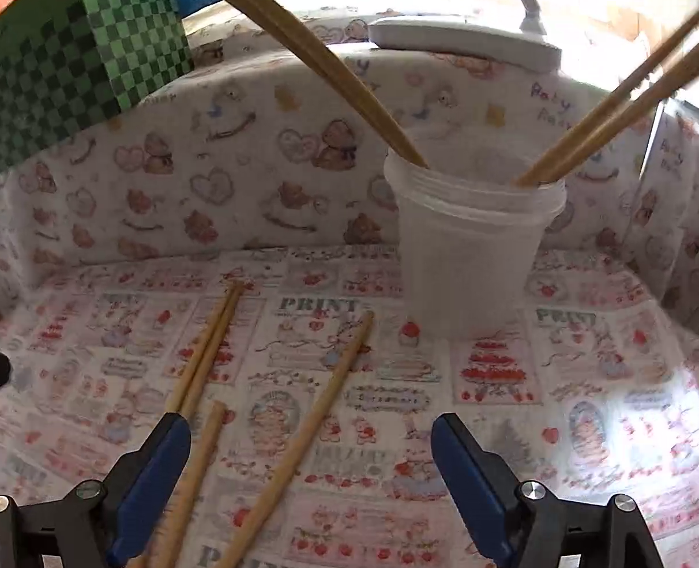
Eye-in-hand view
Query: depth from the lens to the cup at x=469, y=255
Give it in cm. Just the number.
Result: 16.1
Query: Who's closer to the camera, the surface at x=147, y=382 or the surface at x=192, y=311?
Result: surface at x=147, y=382
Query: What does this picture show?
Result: A gripper reaches over patterned cloth where thin wooden sticks lie near a whitish plastic cup holding more sticks.
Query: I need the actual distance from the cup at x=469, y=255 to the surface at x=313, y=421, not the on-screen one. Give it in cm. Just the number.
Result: 11.3
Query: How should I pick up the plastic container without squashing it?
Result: Grip its sides gently.
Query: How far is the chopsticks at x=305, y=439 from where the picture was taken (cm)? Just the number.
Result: 16.3
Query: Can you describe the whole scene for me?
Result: Several thin wooden sticks lie on a cloth printed with cartoon pictures and lettering, and more stand in a translucent white cup. Behind them is a bear-and-heart patterned fabric, with a green checkered object at the upper left. Two dark gripper fingers with blue pads come in from the bottom of the view.
